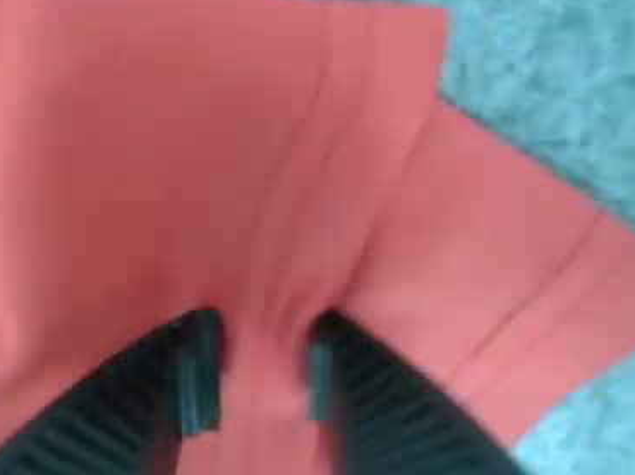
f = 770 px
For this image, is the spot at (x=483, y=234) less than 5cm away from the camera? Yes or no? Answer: no
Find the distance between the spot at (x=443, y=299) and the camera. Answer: 12.1cm
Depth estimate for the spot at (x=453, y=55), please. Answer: 11.0cm
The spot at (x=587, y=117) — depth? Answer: 11.5cm
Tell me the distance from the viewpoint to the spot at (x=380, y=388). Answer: 11.0cm
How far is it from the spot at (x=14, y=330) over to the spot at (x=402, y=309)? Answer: 6.1cm
